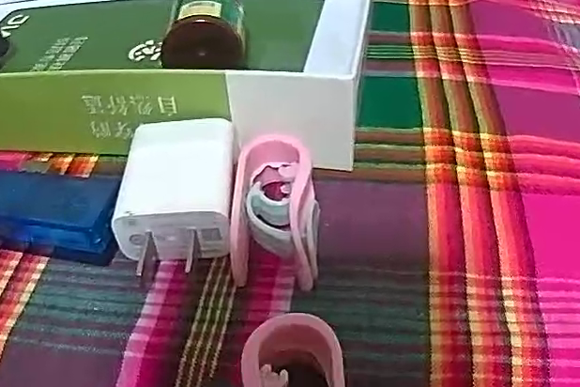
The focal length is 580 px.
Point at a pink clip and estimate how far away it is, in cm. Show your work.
Position in the image: (270, 165)
Edge pixels: (232, 211), (317, 212)
Size in pixels = sqrt((317 - 232)^2 + (212 - 211)^2) = 85 px
Actual size ≈ 2.3 cm
Depth = focal length * actual size / size in pixels = 580 * 2.3 / 85 = 15.7 cm
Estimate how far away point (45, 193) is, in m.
0.16
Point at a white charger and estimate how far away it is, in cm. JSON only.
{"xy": [172, 211], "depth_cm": 14.9}
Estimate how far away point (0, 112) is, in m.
0.19
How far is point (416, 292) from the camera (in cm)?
15.0
